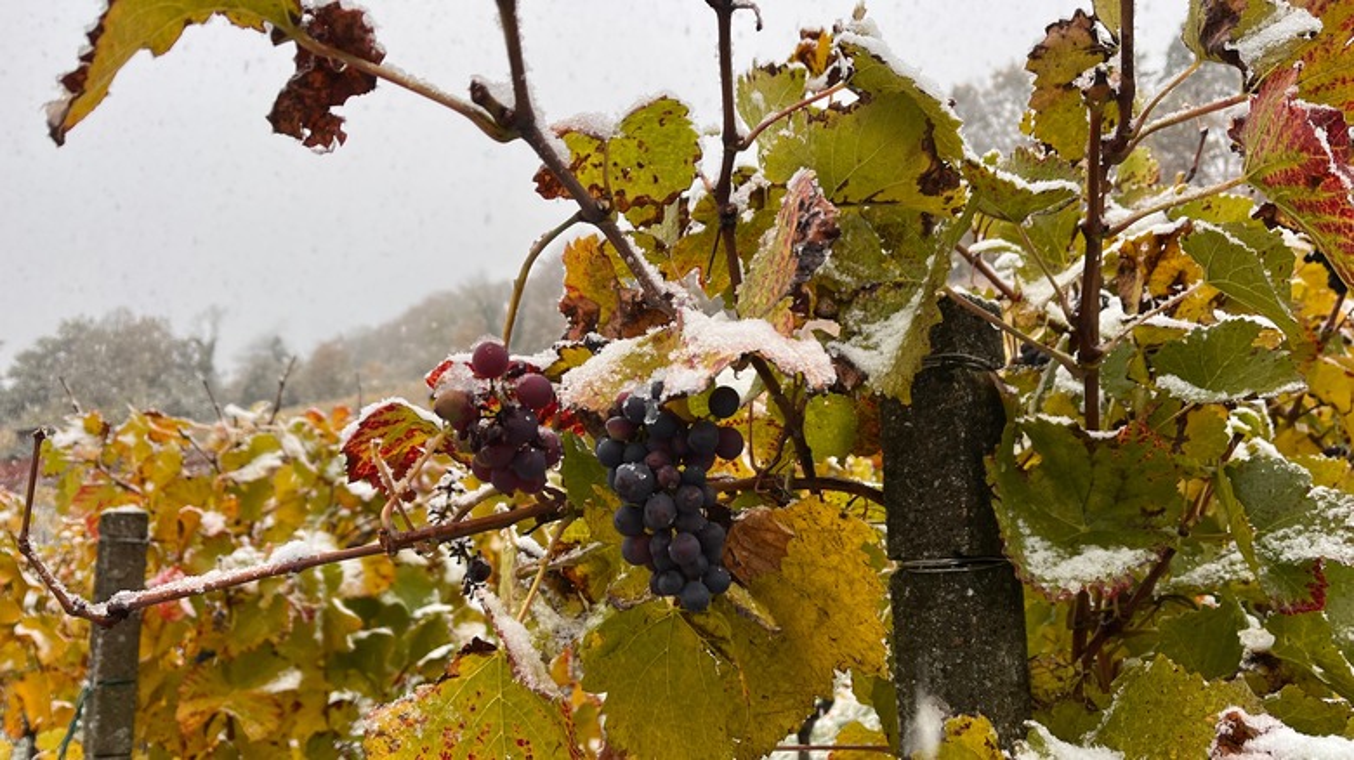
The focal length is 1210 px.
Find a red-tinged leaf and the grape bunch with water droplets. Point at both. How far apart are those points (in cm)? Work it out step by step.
Red-tinged leaf: pixel (788, 252), depth ≈ 63.8 cm
Grape bunch with water droplets: pixel (670, 491), depth ≈ 67.1 cm
Offset in the image plane ≈ 14.3 cm
Depth offset = 67.1 - 63.8 = 3.3 cm
Straight-line distance = sqrt(offset in the image plane^2 + depth offset^2) = sqrt(14.3^2 + 3.3^2) = 14.7 cm
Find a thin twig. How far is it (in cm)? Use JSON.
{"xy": [408, 85], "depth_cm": 61.5}
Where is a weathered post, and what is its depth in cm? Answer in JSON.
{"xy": [952, 540], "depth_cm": 75.2}
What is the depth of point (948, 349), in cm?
77.4
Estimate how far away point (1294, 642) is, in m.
0.808
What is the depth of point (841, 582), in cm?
71.8
